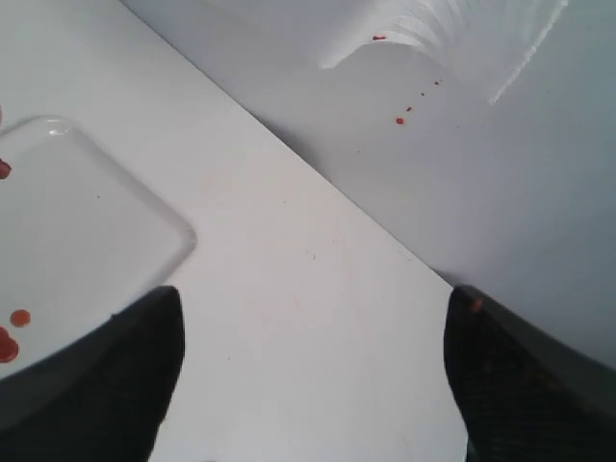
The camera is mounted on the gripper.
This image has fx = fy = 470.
measured distance the surface at x=139, y=280 to the surface at x=401, y=75 - 14.1 inches
the surface at x=446, y=244 depth from viewpoint - 26.4 inches
the surface at x=401, y=75 depth - 21.4 inches
the surface at x=396, y=425 depth - 20.5 inches
farther-by the surface at x=502, y=176 vs the surface at x=55, y=137 - 4.1 inches
